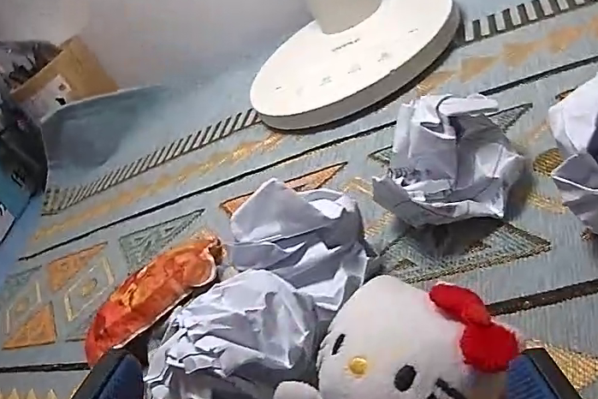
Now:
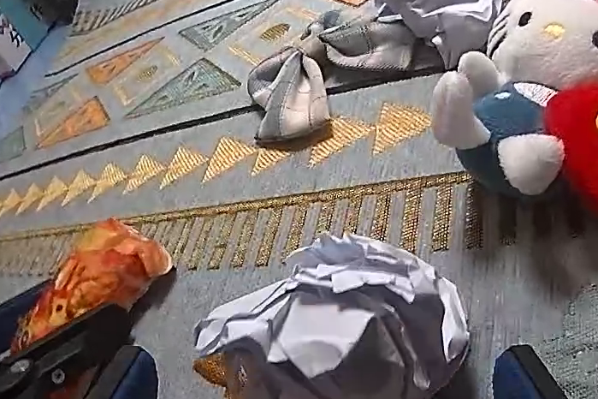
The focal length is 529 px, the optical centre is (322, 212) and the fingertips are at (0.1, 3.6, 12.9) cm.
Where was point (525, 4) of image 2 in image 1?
[344, 321]
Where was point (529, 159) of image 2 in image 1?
out of view
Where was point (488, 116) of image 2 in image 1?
out of view
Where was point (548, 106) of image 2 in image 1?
out of view
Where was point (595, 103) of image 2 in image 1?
out of view
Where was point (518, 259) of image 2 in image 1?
out of view
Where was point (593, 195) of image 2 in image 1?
out of view
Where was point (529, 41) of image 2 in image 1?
[336, 376]
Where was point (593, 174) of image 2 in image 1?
out of view
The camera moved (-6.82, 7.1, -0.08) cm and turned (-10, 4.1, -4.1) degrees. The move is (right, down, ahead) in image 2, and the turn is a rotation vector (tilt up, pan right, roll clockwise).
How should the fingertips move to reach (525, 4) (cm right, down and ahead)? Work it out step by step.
Same point in image 1: (344, 321)
Lens distortion: too large to triangulate
Estimated depth ≈ 14.8 cm
Right of the camera ≈ 6.4 cm
Down from the camera ≈ -6.5 cm
From the fingertips = (right, down, depth) - fingertips = (6.4, -6.5, 14.8) - (0.1, 3.6, 12.9) = (6.3, -10.1, 1.9) cm
Would closing now pinch that exact spot? no
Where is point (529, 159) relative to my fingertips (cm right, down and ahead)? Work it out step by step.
Same point in image 1: out of view, so can't triangulate
Estimated depth ≈ 12.0 cm
Right of the camera ≈ 5.0 cm
Down from the camera ≈ -1.3 cm
From the fingertips = (right, down, depth) - fingertips = (5.0, -1.3, 12.0) - (0.1, 3.6, 12.9) = (4.9, -4.9, -0.9) cm
Would closing now pinch that exact spot? no
